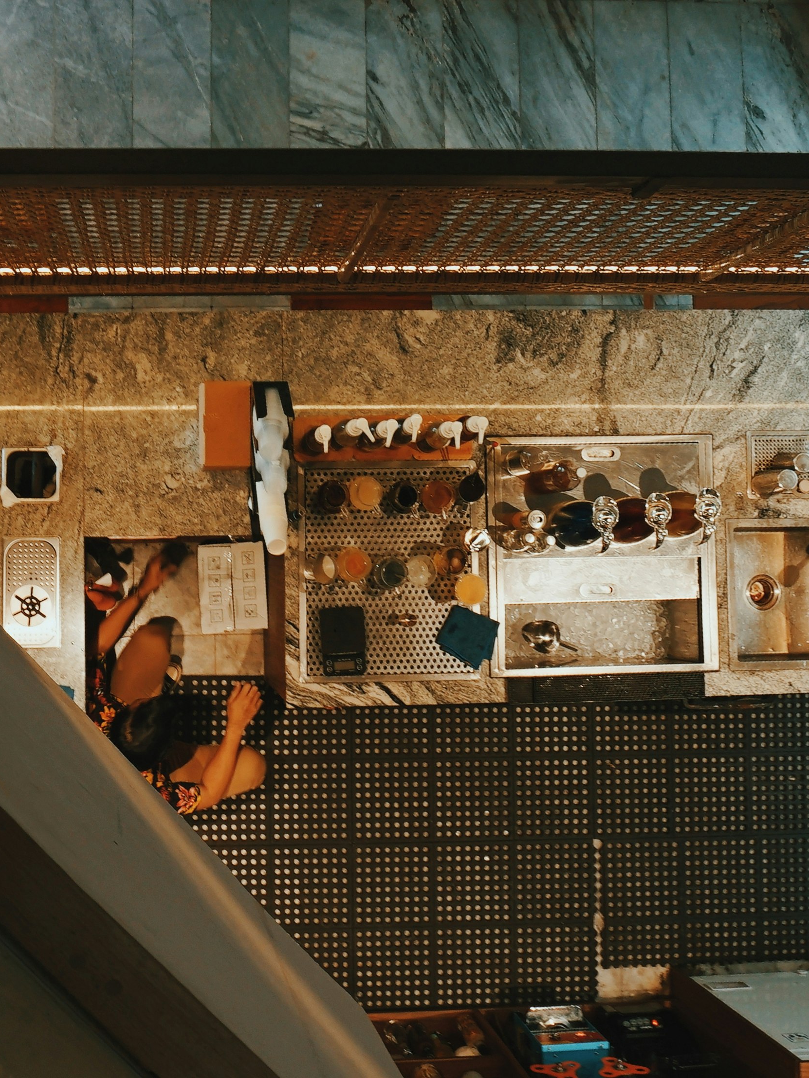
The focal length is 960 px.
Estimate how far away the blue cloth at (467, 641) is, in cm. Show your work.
Opposite edges: (443, 624), (493, 651)
Real size ~ 21.0 cm
Size in pixels = sqrt((493 - 443)**2 + (651 - 624)**2) = 57 px
Depth = focal length * real size / size in pixels = 960 * 21.0 / 57 = 353.7 cm
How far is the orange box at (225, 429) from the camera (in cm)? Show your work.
Opposite edges: (225, 380), (225, 469)
Real size ~ 31.8 cm
Size in pixels = 469 - 380 = 89 px
Depth = focal length * real size / size in pixels = 960 * 31.8 / 89 = 343.0 cm
